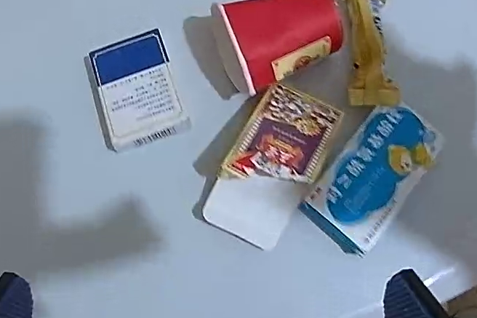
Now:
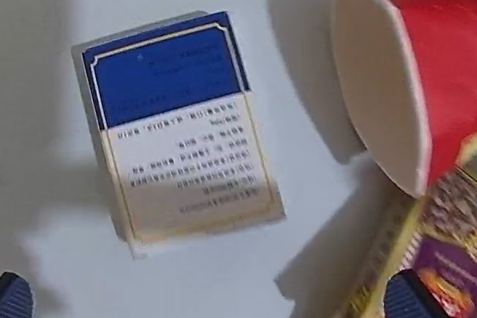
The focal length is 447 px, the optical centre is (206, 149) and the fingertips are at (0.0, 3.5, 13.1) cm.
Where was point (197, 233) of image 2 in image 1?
[145, 131]
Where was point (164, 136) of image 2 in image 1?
[128, 86]
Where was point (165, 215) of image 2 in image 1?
[129, 123]
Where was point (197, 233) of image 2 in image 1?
[145, 132]
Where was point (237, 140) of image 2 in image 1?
[163, 84]
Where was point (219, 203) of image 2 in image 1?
[155, 114]
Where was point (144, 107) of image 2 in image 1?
[119, 74]
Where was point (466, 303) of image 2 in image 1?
[297, 153]
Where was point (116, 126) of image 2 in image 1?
[105, 84]
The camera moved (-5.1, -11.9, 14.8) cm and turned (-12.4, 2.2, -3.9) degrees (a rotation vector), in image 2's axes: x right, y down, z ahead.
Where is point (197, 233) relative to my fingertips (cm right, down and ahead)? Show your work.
Match in image 1: (145, 131)
Lens distortion: small
Corrected for the turn = (145, 131) rotated by (12.4, -2.2, 3.9) degrees = (130, 26)
Parallax in y = 26 - 233 = -207 px
Pixels from centre = 26 - 149 = -123 px
Depth = (focal length * move down - pixels from centre * move ahead) / parallax = (447 * (-11.9) - (-123) * 14.8) / (-207) = (-5319.3 - (-1820.4)) / (-207) = -3498.9 / (-207) = 16.9 cm
Right of the camera = (x - centre x) * depth / focal length = (197 - 206) * 16.9 / 447 = -0.3 cm
Down from the camera = (y - centre y) * depth / focal length = (233 - 149) * 16.9 / 447 = 3.2 cm
Offset = (right, down, depth) - fingertips = (-0.3, 3.2, 16.9) - (0.0, 3.5, 13.1) = (-0.3, -0.3, 3.8) cm
Between the fingers? no
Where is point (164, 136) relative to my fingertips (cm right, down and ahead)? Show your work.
Match in image 1: (128, 86)
Lens distortion: small
Corrected for the turn = (128, 86) rotated by (12.4, -2.2, 3.9) degrees = (113, -25)
Parallax in y = -25 - 136 = -161 px
Pixels from centre = -25 - 149 = -174 px
Depth = (focal length * move down - pixels from centre * move ahead) / parallax = (447 * (-11.9) - (-174) * 14.8) / (-161) = (-5319.3 - (-2575.2)) / (-161) = -2744.1 / (-161) = 17.0 cm
Right of the camera = (x - centre x) * depth / focal length = (164 - 206) * 17.0 / 447 = -1.6 cm
Down from the camera = (y - centre y) * depth / focal length = (136 - 149) * 17.0 / 447 = -0.5 cm
Offset = (right, down, depth) - fingertips = (-1.6, -0.5, 17.0) - (0.0, 3.5, 13.1) = (-1.6, -4.0, 3.9) cm
Between the fingers? no
